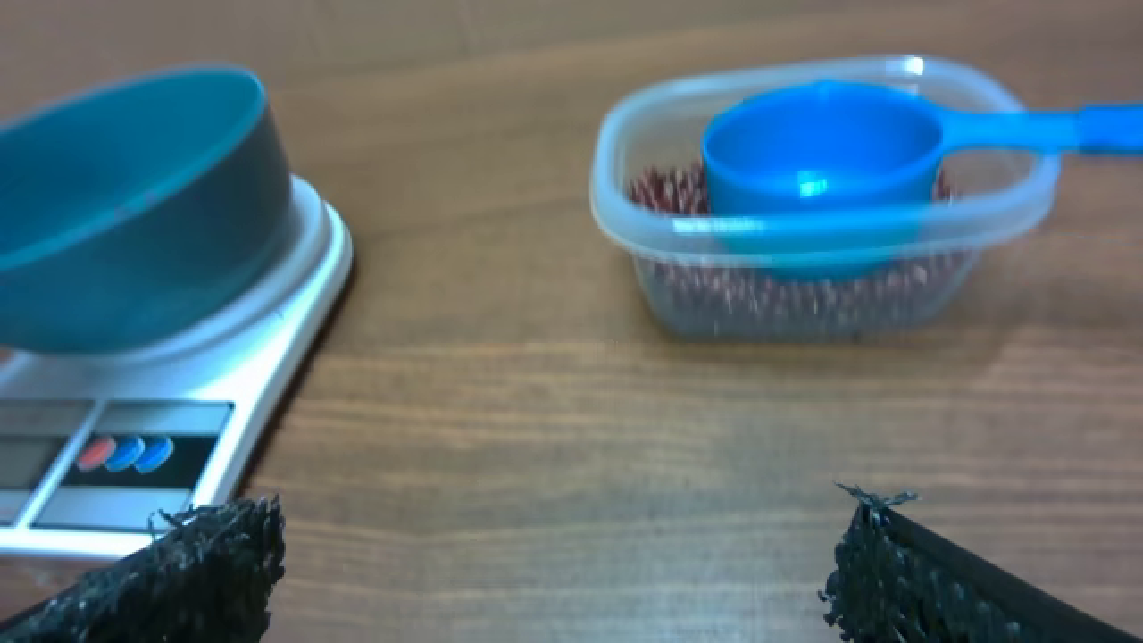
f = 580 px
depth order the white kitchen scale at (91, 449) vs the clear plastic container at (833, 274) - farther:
The white kitchen scale.
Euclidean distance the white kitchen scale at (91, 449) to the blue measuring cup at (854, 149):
35cm.
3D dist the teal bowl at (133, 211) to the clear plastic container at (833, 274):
25cm.
